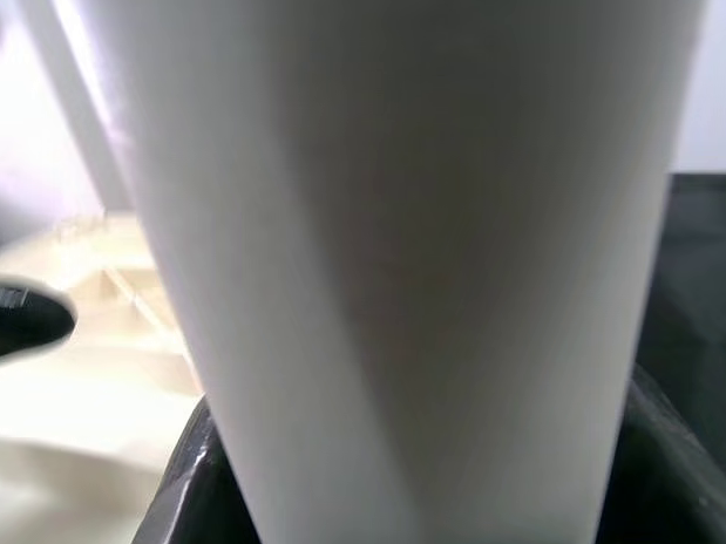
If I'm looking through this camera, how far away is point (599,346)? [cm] 5.3 cm
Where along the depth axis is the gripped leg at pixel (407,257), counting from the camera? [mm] 44 mm
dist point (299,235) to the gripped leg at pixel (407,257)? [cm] 1.0 cm
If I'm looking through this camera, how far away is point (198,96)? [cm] 4.1 cm
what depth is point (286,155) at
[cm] 4.1 cm
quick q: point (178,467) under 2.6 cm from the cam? no
